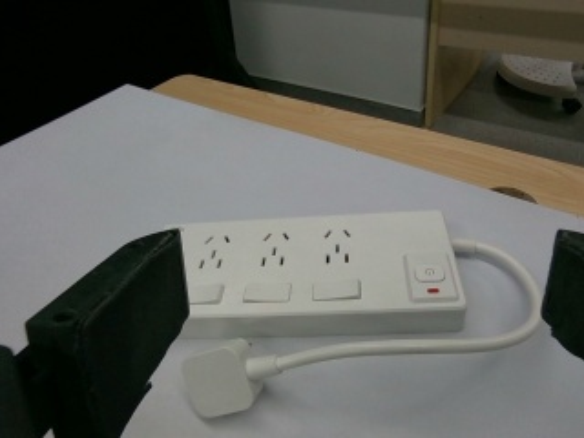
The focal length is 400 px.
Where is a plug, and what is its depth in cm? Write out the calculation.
Position in the image: (225, 389)
Edge pixels: (220, 344), (242, 408)
Size in pixels = sqrt((242 - 220)^2 + (408 - 344)^2) = 68 px
Physical size: about 3.6 cm
Distance = focal length * physical size / size in pixels = 400 * 3.6 / 68 = 21.2 cm
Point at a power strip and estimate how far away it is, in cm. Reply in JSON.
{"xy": [329, 274], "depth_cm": 25.6}
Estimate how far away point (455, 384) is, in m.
0.22
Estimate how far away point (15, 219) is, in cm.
37.8
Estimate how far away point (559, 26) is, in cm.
113.9
